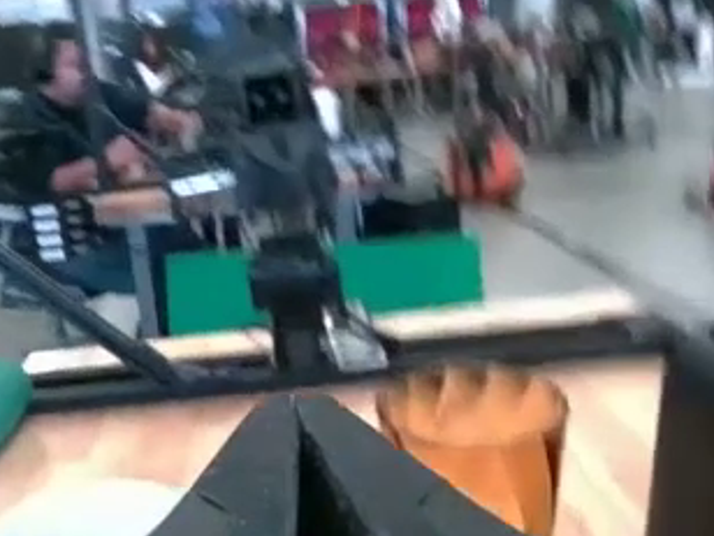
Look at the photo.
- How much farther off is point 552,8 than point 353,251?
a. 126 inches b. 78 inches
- a
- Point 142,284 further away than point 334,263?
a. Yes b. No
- a
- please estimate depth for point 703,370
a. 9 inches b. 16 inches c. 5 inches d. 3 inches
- b
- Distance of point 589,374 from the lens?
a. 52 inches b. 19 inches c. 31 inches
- c
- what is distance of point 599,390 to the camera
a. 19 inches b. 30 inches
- b
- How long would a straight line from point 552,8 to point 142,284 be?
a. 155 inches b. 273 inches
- a
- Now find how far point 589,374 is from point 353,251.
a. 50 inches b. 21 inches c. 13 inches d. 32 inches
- a
